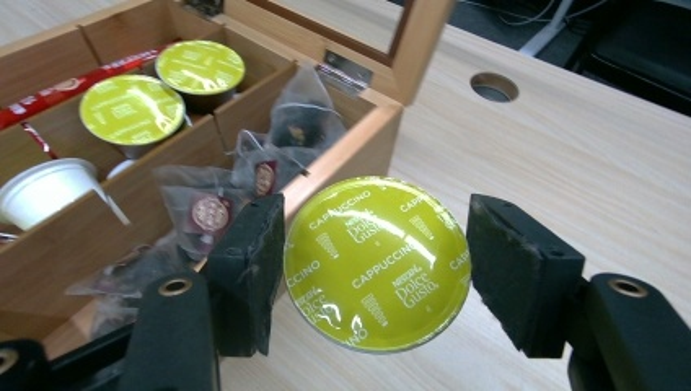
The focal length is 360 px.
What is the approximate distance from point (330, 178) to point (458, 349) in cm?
12.5

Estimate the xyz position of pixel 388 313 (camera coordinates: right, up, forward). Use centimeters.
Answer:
(1.1, -2.8, 8.5)

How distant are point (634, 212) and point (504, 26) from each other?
5.672ft

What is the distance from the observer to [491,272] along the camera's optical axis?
8.7cm

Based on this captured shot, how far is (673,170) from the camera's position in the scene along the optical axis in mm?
305

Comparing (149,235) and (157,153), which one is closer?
(157,153)

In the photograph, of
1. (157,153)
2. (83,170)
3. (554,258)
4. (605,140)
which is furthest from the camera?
(605,140)

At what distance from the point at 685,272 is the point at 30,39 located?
0.471 metres

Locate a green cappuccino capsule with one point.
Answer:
(375, 263)

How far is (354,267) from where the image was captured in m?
0.089

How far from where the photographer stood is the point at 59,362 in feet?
0.193

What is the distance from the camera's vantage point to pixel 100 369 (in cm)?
6.1

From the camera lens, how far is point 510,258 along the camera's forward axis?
0.078 meters

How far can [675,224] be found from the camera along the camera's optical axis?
270 millimetres

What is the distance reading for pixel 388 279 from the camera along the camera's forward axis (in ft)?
0.285

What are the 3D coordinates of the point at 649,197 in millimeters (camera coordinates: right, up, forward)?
(246, -2, 284)

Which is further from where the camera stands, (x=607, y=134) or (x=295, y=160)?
(x=607, y=134)

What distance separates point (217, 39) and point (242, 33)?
0.067ft
